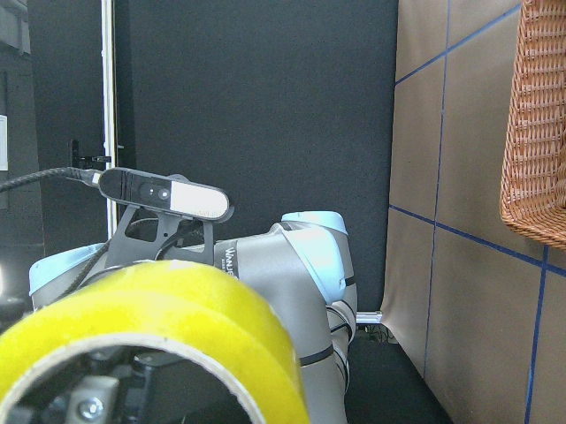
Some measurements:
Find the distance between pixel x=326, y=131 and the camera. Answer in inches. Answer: approx. 54.4 in
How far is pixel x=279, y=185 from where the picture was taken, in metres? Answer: approx. 1.416 m
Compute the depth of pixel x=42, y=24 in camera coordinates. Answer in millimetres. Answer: approx. 1301 mm
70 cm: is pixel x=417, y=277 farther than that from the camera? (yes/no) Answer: yes
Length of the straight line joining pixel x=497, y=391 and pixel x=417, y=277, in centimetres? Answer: approx. 41.8 cm
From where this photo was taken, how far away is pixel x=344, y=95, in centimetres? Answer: approx. 136.2 cm
